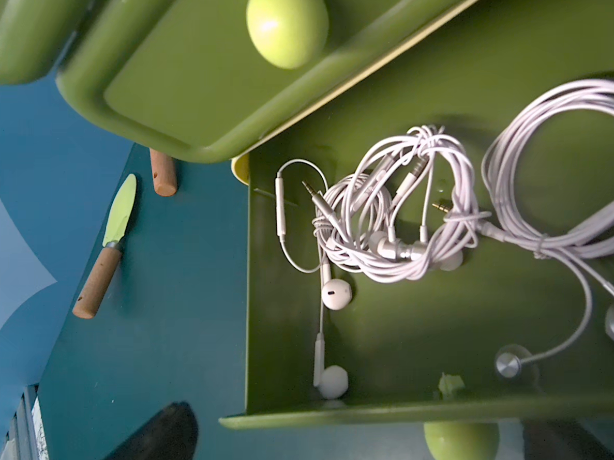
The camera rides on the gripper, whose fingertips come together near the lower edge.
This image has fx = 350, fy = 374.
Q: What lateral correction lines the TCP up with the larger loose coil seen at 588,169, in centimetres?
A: right: 8.8
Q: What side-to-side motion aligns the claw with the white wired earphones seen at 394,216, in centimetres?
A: right: 2.3
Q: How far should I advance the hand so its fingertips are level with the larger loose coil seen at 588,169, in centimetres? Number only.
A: 6.2
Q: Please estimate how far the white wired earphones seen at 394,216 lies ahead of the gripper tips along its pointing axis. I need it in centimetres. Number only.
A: 10.3
